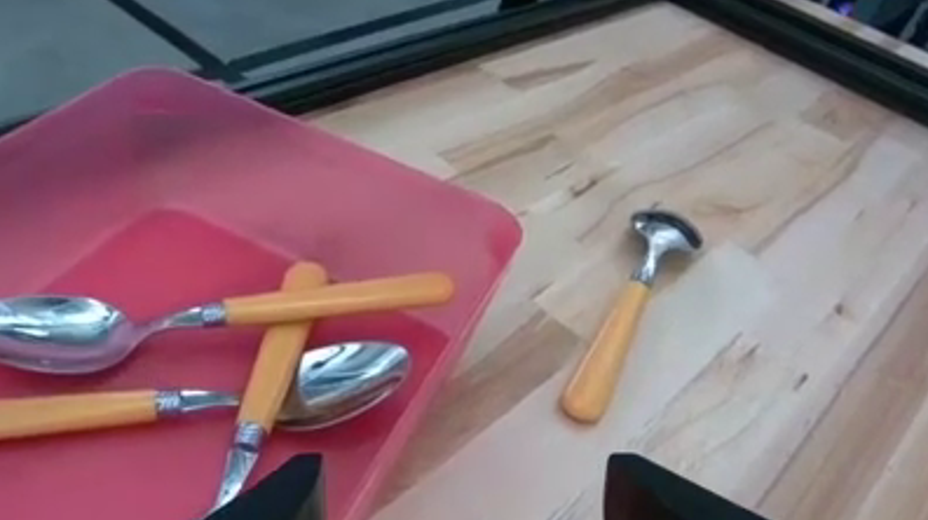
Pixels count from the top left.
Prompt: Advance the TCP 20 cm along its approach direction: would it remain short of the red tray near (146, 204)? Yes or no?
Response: Yes

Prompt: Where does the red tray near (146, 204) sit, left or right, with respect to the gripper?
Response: Left

